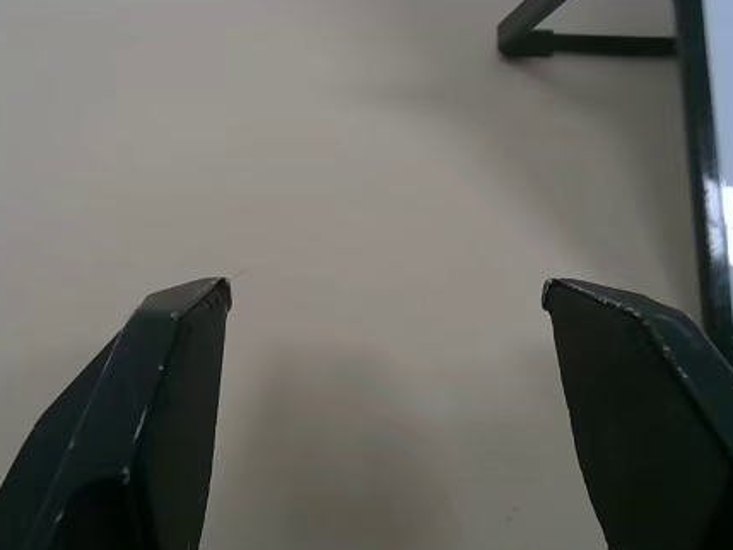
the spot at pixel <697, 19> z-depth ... 5.9 in
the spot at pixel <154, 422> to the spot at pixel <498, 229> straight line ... 4.5 in
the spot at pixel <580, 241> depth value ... 6.5 in
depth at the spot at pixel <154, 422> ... 2.5 in
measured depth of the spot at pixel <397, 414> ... 3.9 in
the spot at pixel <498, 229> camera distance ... 6.4 in
